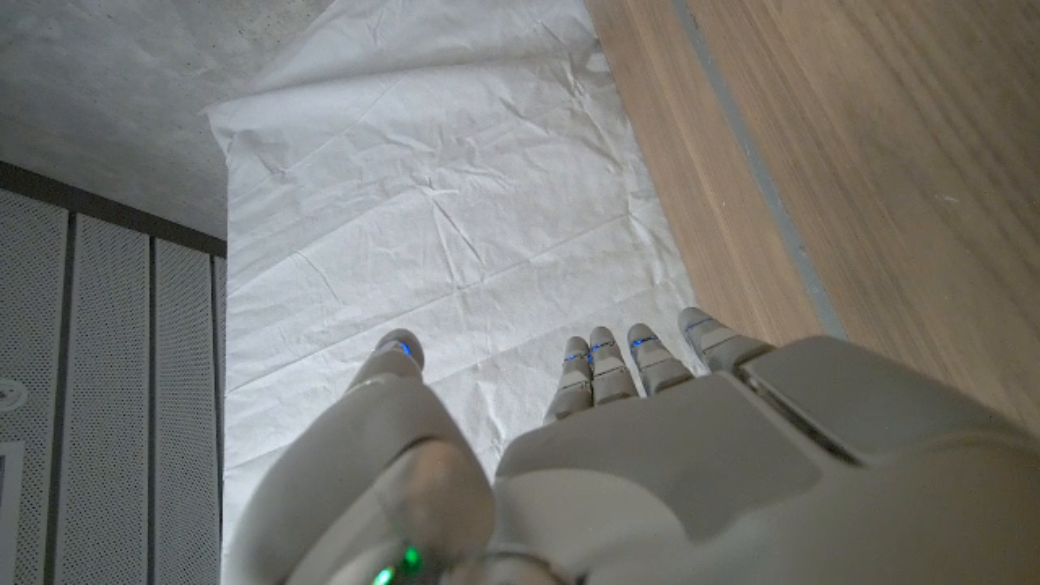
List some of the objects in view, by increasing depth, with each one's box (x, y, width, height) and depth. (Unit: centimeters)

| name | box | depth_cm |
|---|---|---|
| white wrinkled cloth | [208, 0, 486, 536] | 61.4 |
| gray perforated metal panel | [153, 240, 66, 345] | 107.2 |

